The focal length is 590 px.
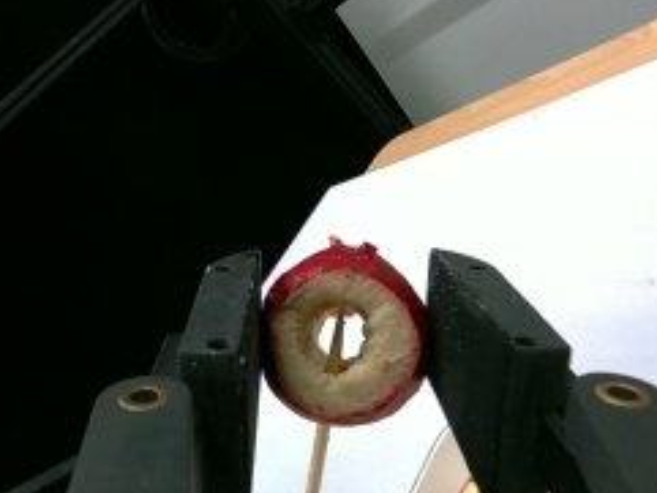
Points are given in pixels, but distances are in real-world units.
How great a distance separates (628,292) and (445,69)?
5.017 ft

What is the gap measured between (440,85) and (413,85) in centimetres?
8.0

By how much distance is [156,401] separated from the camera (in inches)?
2.53

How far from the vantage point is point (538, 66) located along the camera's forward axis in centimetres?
157.1

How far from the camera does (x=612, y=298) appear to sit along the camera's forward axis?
250mm

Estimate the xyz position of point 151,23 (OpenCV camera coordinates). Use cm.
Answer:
(-41.5, -52.1, 137.1)

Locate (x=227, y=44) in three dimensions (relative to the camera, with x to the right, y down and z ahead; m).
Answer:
(-0.253, -0.502, 1.478)

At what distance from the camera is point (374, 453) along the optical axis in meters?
0.284

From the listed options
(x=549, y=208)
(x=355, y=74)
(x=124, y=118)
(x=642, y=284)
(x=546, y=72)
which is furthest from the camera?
(x=355, y=74)

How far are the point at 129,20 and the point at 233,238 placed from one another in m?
0.556

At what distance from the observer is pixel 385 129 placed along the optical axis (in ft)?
5.147

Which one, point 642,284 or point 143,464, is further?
point 642,284

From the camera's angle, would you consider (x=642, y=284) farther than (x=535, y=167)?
No

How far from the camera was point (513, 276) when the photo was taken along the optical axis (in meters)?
0.307

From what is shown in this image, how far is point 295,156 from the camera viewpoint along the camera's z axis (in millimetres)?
1565

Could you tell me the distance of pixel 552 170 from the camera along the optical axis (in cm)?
35.3

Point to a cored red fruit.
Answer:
(344,333)

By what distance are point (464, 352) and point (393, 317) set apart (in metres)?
0.011
